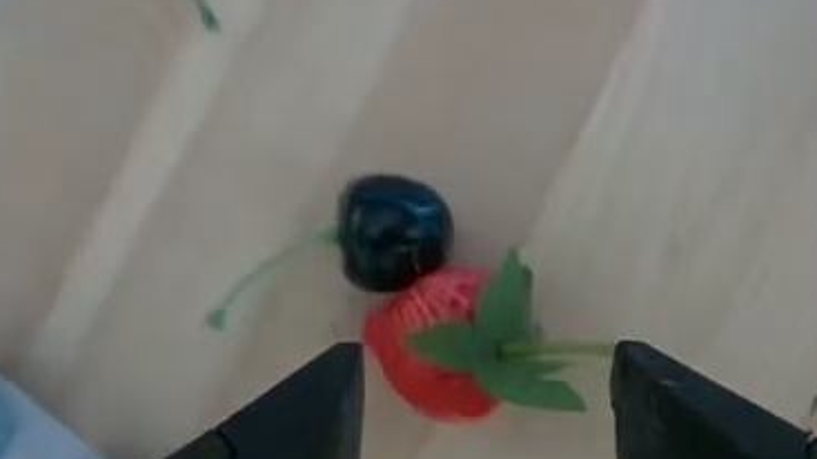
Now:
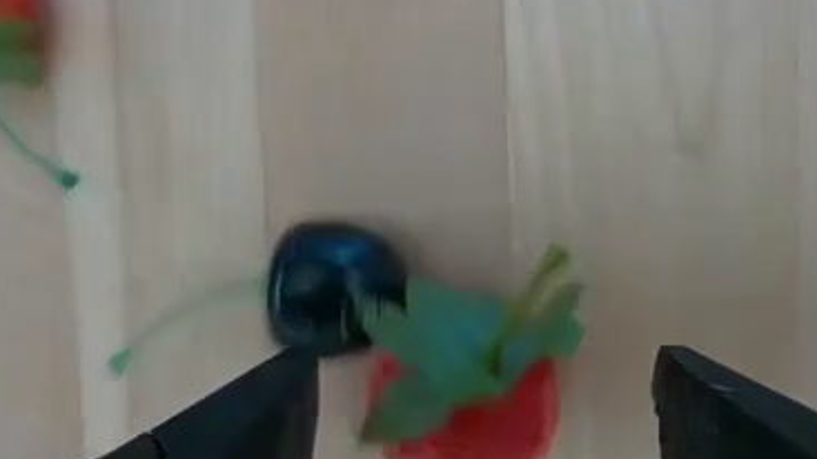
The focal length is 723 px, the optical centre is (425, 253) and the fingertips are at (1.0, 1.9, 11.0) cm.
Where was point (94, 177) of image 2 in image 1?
[228, 31]
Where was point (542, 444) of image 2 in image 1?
[484, 413]
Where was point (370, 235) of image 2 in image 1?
[442, 203]
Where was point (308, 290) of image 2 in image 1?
[379, 232]
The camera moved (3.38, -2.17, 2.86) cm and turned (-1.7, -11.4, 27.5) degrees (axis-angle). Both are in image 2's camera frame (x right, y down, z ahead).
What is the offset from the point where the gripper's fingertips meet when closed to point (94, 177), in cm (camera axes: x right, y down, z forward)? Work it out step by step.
In image 1: (228, 31)
Lens distortion: small
Corrected for the turn = (228, 31) rotated by (1.7, 11.4, -27.5) degrees = (289, 98)
Shift in x = 289 - 94 = 195 px
Pixels from centre = 289 - 425 = -136 px
Depth = (focal length · move right - pixels from centre · move ahead) / shift = (723 · 3.38 - (-136) · 2.86) / 195 = (2443.74 - (-388.96)) / 195 = 2832.7 / 195 = 14.5 cm
Right of the camera = (x - centre x) · depth / focal length = (94 - 425) · 14.5 / 723 = -6.6 cm
Down from the camera = (y - centre y) · depth / focal length = (177 - 253) · 14.5 / 723 = -1.5 cm
Offset = (right, down, depth) - fingertips = (-6.6, -1.5, 14.5) - (1.0, 1.9, 11.0) = (-7.6, -3.4, 3.5) cm
Between the fingers? no
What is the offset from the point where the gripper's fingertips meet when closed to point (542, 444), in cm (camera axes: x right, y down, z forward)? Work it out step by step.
In image 1: (484, 413)
Lens distortion: small
Corrected for the turn = (484, 413) rotated by (1.7, 11.4, -27.5) degrees = (693, 316)
Shift in x = 693 - 542 = 151 px
Pixels from centre = 693 - 425 = 268 px
Depth = (focal length · move right - pixels from centre · move ahead) / shift = (723 · 3.38 - 268 · 2.86) / 151 = (2443.74 - 766.48) / 151 = 1677.26 / 151 = 11.1 cm
Right of the camera = (x - centre x) · depth / focal length = (542 - 425) · 11.1 / 723 = 1.8 cm
Down from the camera = (y - centre y) · depth / focal length = (444 - 253) · 11.1 / 723 = 2.9 cm
Offset = (right, down, depth) - fingertips = (1.8, 2.9, 11.1) - (1.0, 1.9, 11.0) = (0.8, 1.0, 0.1) cm
Between the fingers? maybe
